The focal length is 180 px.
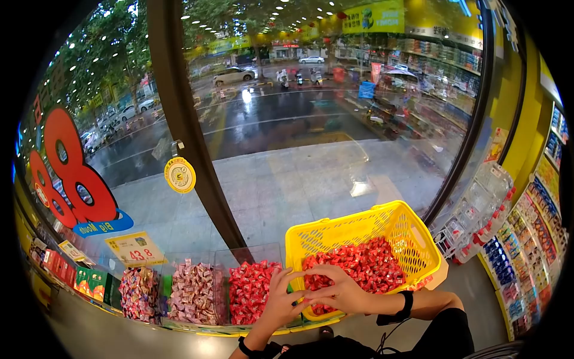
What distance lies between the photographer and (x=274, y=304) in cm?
33.5

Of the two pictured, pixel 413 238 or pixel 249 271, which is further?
pixel 249 271

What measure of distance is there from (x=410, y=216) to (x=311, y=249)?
39.9cm

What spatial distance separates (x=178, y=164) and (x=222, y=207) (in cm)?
26.9

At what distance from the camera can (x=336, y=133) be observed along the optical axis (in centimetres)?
110.4

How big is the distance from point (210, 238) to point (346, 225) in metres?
1.854

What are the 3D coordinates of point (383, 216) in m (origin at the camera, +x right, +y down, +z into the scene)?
(0.342, 0.114, 0.635)

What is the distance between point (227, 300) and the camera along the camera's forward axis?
607mm

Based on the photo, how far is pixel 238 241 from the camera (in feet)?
2.397

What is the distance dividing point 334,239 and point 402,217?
283 millimetres

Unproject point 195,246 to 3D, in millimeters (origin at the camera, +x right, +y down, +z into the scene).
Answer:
(-1172, 718, 1888)

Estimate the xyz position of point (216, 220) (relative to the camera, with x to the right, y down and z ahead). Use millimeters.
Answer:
(-277, 124, 611)

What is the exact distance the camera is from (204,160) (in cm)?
48.1

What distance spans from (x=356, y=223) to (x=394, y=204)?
0.526ft

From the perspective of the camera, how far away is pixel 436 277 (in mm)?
650

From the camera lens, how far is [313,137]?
1052 millimetres

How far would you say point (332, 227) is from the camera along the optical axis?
2.000 feet

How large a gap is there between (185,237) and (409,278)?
2.316 metres

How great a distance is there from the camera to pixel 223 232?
2.145 feet
